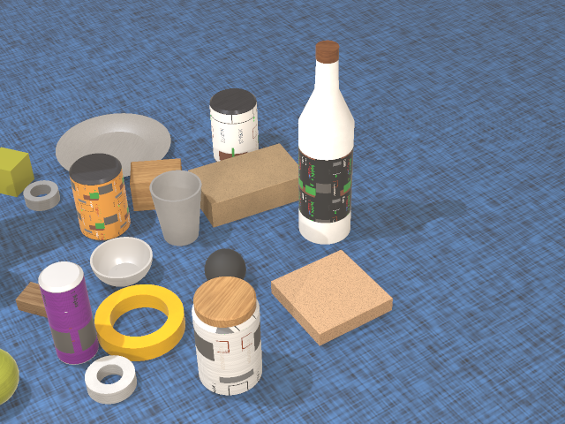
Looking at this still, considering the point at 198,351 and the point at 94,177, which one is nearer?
the point at 198,351

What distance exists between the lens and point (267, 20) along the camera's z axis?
185.2 cm

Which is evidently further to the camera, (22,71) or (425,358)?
(22,71)

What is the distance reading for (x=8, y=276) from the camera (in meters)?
1.271

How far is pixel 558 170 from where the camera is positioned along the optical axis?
143.9 cm

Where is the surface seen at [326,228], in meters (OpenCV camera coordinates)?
(0.062, 0.023, 1.292)

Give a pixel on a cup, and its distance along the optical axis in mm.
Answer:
(180, 212), 1265 mm

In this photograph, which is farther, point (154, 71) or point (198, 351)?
point (154, 71)

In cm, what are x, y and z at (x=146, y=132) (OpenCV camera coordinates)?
(-22.8, -13.3, 152.7)

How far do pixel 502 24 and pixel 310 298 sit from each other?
0.896 m

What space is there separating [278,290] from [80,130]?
524 mm

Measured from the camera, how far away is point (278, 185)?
4.442ft

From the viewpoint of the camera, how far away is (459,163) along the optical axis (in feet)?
4.785

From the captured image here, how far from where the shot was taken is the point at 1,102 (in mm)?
1628

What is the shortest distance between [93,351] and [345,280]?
34.3 centimetres

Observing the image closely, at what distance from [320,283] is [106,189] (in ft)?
1.076

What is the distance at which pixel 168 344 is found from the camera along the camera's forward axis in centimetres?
114.9

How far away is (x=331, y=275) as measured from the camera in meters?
1.227
